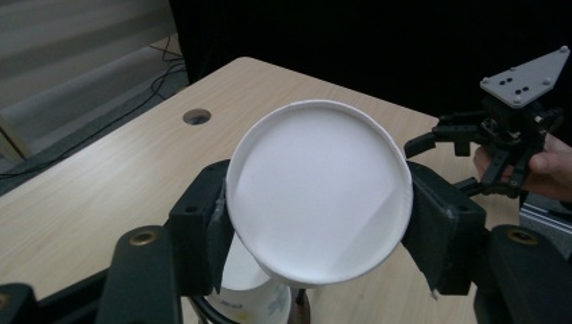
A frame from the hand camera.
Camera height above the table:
31.4 cm
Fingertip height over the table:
22.9 cm
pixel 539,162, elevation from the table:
12.3 cm
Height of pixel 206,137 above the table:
0.0 cm
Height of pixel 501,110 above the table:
15.3 cm
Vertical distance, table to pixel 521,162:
12.0 cm
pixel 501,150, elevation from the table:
11.7 cm
